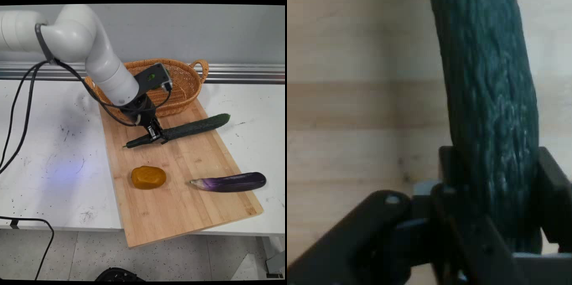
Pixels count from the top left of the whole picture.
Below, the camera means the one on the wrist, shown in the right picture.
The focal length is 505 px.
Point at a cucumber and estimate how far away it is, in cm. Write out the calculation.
Location: (481, 42)
Opposite edges: (444, 72), (528, 59)
Span in pixels = sqrt((528 - 444)^2 + (72 - 59)^2) = 85 px
Physical span ≈ 2.6 cm
Depth = focal length * physical span / span in pixels = 505 * 2.6 / 85 = 15.4 cm
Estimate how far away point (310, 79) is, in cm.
25.5
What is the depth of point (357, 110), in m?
0.252
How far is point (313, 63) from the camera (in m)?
0.257
